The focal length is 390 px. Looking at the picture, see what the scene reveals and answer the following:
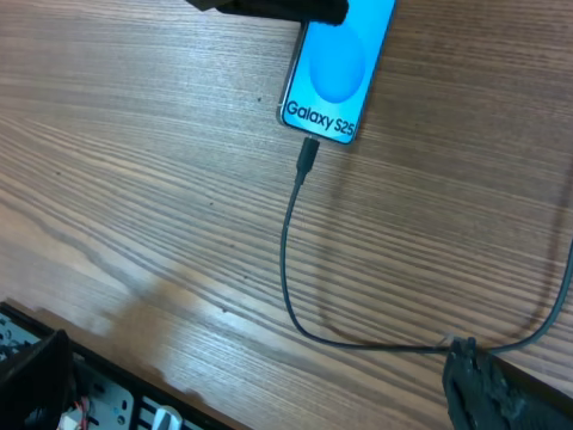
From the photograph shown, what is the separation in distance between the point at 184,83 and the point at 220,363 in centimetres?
26.5

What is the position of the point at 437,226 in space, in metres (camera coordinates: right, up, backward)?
(0.109, -0.008, -0.289)

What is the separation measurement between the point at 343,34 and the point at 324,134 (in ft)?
0.25

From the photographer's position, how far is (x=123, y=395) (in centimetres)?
37.0

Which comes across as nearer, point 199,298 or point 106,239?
point 199,298

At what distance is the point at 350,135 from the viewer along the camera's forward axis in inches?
11.73

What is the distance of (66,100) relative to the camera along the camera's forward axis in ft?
1.34

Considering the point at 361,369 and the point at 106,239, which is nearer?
the point at 361,369

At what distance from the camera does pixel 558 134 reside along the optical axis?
26.1cm

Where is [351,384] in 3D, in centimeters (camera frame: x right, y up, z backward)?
(5.2, -13.7, -31.9)

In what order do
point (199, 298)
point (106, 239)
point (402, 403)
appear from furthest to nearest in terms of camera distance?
point (106, 239) > point (199, 298) > point (402, 403)

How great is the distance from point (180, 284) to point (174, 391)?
111 millimetres

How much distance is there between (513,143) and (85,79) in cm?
40.0

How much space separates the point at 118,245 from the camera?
39.5 cm

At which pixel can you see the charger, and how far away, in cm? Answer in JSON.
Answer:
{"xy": [307, 157], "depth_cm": 31.7}

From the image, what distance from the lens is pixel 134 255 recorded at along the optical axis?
38.8cm

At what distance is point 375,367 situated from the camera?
311mm

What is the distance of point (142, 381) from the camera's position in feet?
1.28
